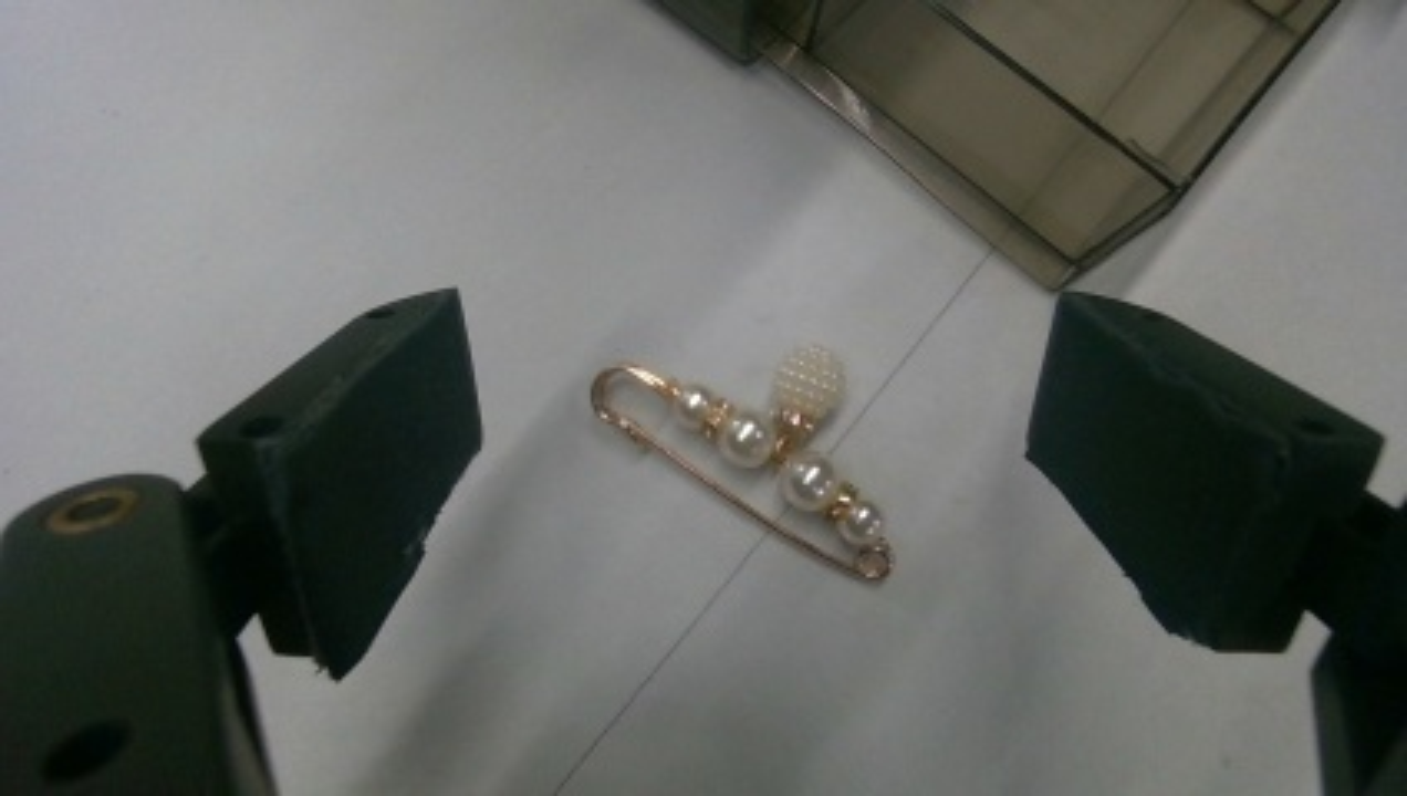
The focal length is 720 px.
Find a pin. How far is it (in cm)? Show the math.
Position in the image: (758, 439)
Opposite edges: (727, 498), (824, 351)
Apparent size = √((824 − 727)² + (498 − 351)²) = 176 px
Physical size ≈ 2.9 cm
Depth = focal length × physical size / apparent size = 720 × 2.9 / 176 = 11.9 cm
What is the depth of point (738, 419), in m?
0.116
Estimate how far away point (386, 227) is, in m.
0.132
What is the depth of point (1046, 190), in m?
0.120
